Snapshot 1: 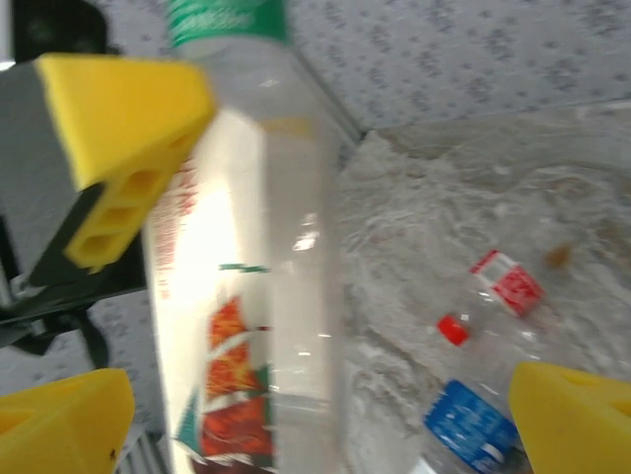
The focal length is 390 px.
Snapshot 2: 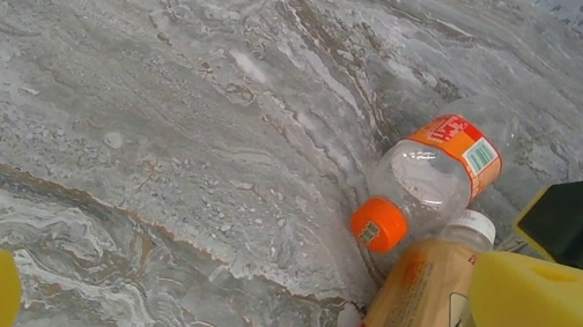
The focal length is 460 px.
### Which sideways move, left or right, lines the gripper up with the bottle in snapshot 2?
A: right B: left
A

